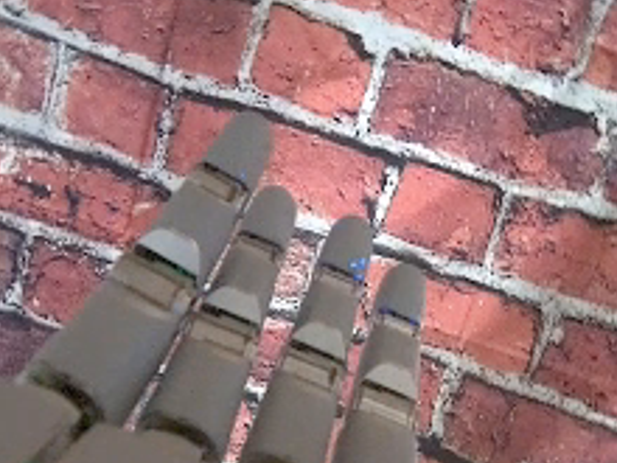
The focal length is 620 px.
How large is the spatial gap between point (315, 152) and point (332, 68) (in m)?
0.056

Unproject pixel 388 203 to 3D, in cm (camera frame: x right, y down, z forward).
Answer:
(6.4, -1.8, 50.1)

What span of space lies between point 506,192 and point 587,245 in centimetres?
7.4

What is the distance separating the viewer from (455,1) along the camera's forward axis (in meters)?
0.478

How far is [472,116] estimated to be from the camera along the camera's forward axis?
495 millimetres

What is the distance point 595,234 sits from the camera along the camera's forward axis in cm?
48.6

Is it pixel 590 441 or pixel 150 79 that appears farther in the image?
pixel 150 79

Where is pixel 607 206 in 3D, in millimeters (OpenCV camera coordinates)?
(233, -16, 489)

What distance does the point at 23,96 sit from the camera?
0.509m

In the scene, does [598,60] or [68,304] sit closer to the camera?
[598,60]

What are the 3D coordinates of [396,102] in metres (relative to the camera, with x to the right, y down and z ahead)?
(0.067, -0.086, 0.482)

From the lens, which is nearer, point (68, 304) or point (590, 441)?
point (590, 441)

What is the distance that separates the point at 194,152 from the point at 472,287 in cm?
24.4

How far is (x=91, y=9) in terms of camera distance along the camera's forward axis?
1.661ft

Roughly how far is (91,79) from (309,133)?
0.179 meters

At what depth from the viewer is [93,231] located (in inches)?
20.58

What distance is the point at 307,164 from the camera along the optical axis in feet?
1.592

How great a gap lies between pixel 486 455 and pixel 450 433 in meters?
0.034

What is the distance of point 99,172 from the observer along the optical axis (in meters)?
0.519

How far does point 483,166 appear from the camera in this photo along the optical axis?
0.503 m

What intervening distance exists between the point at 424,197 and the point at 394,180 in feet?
0.094
